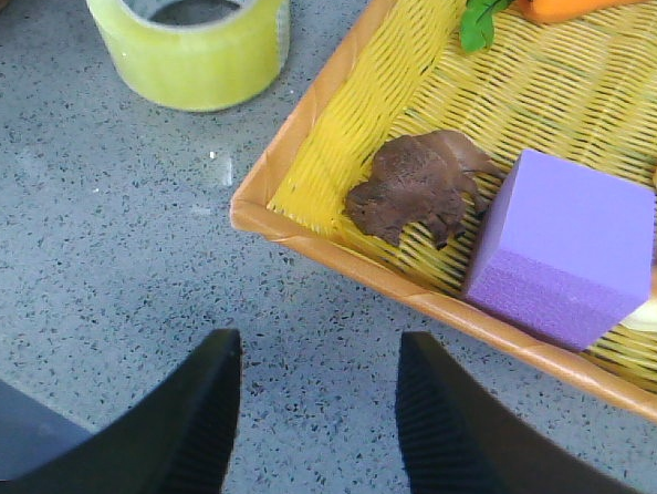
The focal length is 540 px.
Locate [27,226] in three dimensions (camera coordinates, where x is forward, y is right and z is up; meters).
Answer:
(0.297, -0.164, 0.011)

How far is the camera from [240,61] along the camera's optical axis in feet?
0.987

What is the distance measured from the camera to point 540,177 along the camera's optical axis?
24.3 cm

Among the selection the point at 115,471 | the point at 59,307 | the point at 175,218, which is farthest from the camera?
the point at 175,218

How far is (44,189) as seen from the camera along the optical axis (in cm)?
30.6

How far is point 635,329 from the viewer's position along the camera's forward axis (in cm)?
27.1

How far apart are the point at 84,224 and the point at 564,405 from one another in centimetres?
26.5

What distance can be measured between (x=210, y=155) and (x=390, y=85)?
112mm

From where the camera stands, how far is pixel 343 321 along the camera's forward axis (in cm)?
28.0

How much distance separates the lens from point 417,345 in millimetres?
107

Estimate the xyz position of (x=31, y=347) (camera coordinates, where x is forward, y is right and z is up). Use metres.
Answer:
(0.271, -0.147, -0.049)

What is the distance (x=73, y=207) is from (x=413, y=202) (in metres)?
0.187

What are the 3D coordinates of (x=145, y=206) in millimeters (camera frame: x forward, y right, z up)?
(305, -103, 23)

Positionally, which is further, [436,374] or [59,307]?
[59,307]

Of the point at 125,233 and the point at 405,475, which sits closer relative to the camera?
the point at 405,475

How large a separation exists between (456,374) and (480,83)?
0.285 meters

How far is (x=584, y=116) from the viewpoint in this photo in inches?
13.12

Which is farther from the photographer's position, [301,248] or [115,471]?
[301,248]

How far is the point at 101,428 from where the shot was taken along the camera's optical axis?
257 millimetres

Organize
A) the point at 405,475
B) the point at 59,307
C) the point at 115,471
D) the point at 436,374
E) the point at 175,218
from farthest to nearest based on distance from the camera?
the point at 175,218, the point at 59,307, the point at 405,475, the point at 436,374, the point at 115,471

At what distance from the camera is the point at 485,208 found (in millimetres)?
291

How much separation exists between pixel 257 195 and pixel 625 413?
0.204m

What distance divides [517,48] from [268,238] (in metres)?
0.239
